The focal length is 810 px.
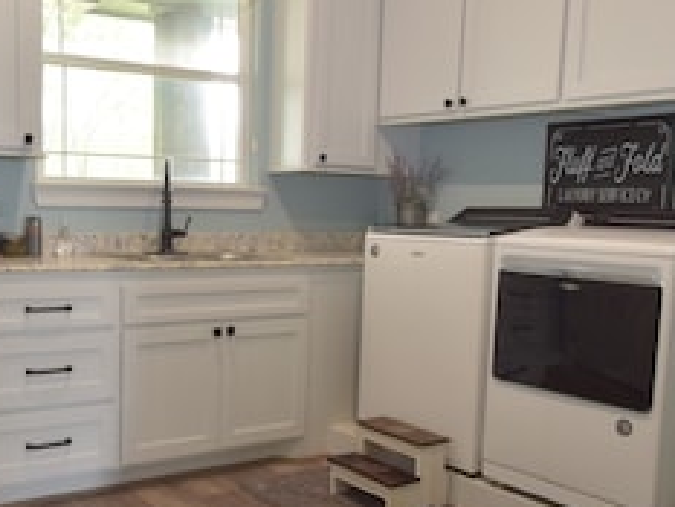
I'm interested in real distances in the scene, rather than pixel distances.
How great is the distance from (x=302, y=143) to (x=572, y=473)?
1944 mm

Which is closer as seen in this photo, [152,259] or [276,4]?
[152,259]

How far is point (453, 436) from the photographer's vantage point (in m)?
3.18

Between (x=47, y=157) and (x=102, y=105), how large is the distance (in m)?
0.38

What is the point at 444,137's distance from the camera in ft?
13.9

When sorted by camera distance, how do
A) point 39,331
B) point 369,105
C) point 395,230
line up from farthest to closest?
1. point 369,105
2. point 395,230
3. point 39,331

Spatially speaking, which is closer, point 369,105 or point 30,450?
point 30,450

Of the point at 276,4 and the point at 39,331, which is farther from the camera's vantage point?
the point at 276,4

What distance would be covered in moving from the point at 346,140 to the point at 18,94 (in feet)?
5.36

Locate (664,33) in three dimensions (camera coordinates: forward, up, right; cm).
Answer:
(306, 76, 112)

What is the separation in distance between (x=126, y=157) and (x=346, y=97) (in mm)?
1118

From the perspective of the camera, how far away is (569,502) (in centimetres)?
282

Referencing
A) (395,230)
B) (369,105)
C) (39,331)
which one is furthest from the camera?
(369,105)

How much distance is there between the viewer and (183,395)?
126 inches

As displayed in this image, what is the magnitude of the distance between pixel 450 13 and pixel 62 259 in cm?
203

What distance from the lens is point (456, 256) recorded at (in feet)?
10.5

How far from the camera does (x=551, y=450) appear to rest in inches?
113

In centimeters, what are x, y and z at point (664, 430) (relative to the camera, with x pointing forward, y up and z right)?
(261, -55, 98)

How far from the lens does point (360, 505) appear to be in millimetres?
3106

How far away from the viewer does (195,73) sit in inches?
154

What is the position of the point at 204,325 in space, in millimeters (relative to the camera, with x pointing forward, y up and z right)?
(3234, -297, -557)

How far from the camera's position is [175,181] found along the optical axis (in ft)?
12.5

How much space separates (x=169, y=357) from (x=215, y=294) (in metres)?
0.32
